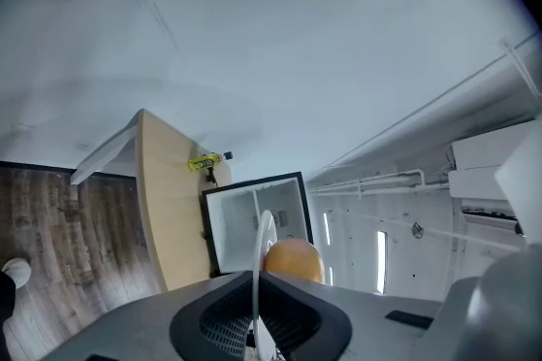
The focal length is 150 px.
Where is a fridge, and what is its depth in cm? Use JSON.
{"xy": [229, 224], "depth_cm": 79.3}
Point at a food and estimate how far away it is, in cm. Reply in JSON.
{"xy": [293, 259], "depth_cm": 11.2}
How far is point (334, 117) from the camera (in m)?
0.649
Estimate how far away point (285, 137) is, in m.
0.853
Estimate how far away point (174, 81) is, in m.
0.300
